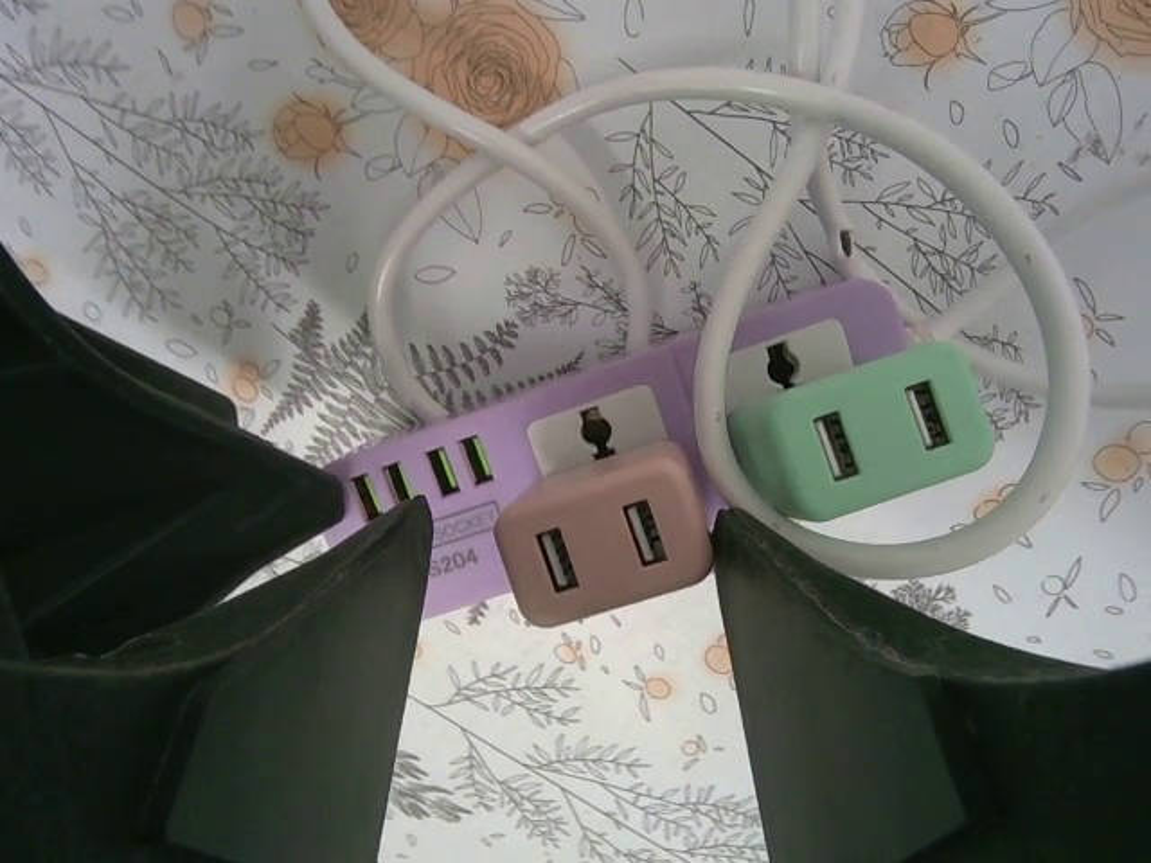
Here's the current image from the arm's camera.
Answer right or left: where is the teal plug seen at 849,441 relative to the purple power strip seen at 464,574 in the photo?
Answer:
right
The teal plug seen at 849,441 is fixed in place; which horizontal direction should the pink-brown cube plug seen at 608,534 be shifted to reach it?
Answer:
right
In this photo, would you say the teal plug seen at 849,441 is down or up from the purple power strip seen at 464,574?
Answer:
up
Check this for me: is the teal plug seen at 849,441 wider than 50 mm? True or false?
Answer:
false
